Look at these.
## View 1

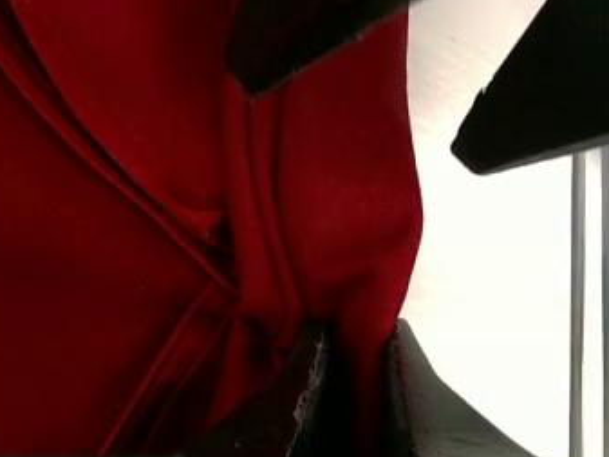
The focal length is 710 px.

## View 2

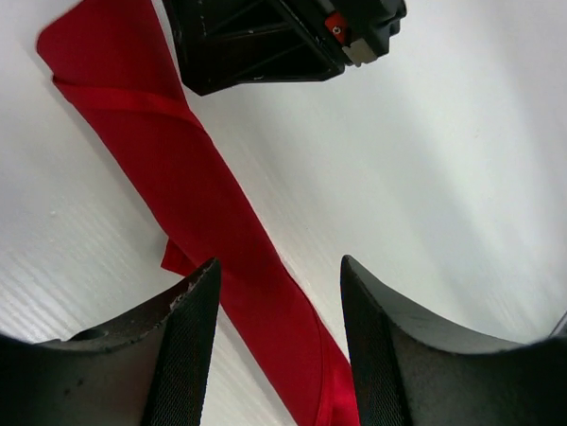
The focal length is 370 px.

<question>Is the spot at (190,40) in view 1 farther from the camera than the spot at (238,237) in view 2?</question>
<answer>No.</answer>
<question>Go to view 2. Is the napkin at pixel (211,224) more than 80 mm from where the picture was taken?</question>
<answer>Yes.</answer>
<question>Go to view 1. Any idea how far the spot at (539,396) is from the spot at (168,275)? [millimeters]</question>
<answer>112 mm.</answer>
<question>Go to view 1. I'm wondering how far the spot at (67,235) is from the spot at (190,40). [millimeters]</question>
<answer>49 mm.</answer>
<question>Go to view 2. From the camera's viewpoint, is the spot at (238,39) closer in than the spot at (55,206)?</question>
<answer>Yes.</answer>
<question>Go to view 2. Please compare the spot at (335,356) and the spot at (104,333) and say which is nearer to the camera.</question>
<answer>The spot at (104,333).</answer>
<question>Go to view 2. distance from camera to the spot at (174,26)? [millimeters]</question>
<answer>130 mm.</answer>
